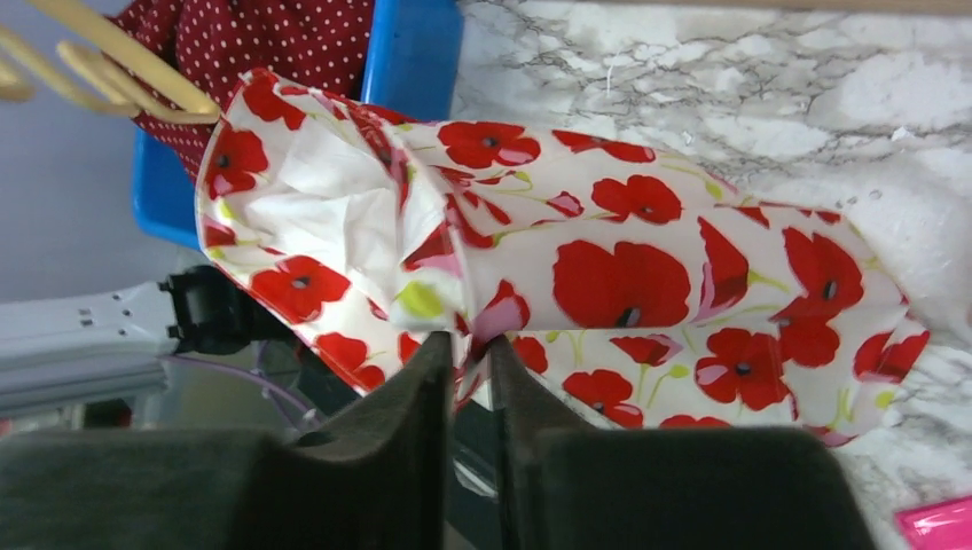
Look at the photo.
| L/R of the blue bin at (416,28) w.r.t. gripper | left |
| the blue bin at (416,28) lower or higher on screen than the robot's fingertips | higher |
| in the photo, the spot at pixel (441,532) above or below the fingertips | below |
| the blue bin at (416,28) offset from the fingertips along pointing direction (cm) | 32.8 |
